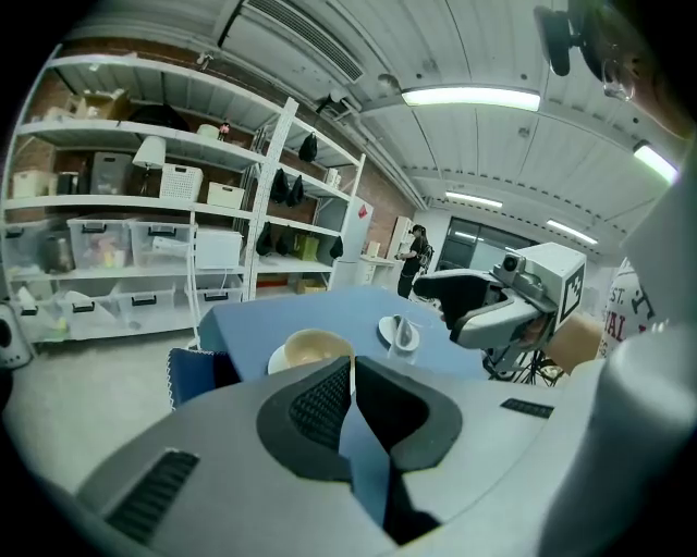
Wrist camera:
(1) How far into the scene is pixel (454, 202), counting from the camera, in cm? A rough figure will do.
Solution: About 417 centimetres
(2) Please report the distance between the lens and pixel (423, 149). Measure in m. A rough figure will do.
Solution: About 2.31 metres
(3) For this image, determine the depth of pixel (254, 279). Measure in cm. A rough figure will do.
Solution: About 124 centimetres
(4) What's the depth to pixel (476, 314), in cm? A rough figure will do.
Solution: About 12 centimetres
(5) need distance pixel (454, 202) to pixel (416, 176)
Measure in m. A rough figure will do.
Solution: About 2.00 metres
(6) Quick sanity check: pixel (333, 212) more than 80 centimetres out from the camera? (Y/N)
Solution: Y
